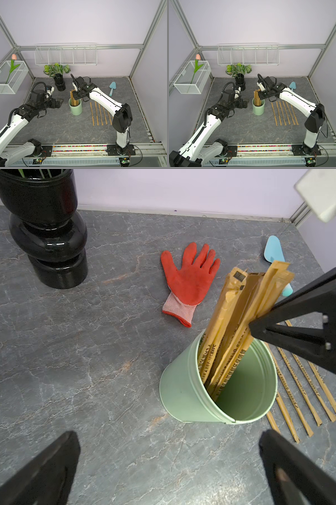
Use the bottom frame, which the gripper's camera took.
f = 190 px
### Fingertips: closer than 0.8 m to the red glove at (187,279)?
yes

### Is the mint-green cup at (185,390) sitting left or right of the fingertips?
right

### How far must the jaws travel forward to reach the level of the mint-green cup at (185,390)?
10.7 cm

